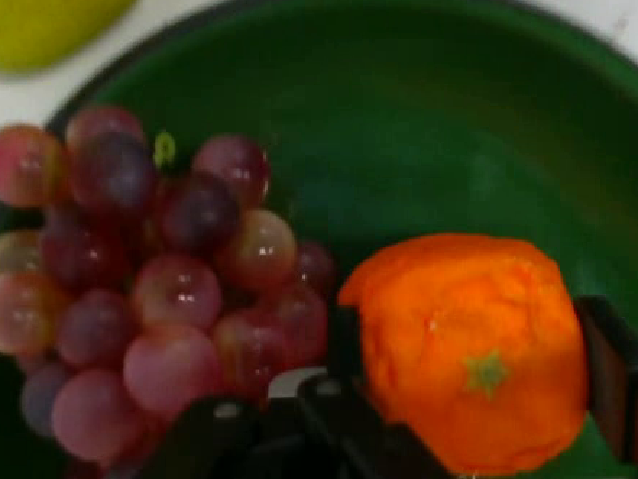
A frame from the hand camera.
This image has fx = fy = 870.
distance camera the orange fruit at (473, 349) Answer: 17.5 cm
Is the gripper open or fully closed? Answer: Open, with its jaws either side of the orange fruit
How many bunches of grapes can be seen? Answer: One bunch
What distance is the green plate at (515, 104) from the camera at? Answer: 23.4 cm
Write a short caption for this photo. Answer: A gripper reaches around an orange fruit beside a bunch of reddish-purple grapes in a green dish.
